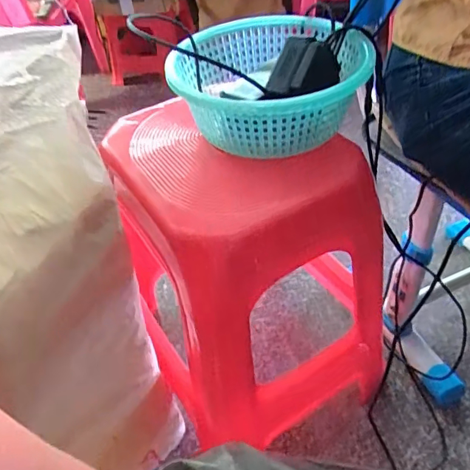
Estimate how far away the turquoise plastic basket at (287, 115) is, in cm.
55.9
